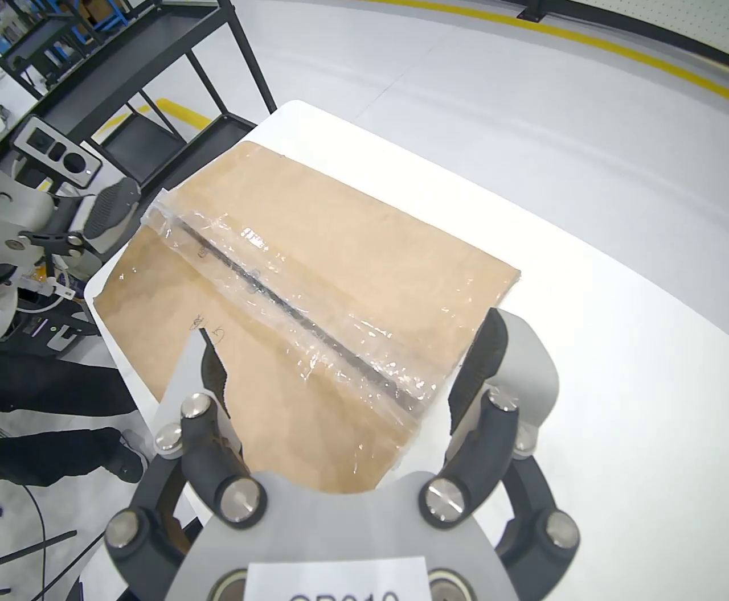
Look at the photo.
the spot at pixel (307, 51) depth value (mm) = 1655
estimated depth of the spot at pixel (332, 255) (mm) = 224
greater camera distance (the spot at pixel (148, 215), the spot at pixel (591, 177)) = spot at pixel (591, 177)
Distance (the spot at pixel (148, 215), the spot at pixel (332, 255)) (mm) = 214
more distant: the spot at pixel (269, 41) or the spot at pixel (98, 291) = spot at pixel (269, 41)
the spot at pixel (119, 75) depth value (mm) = 514
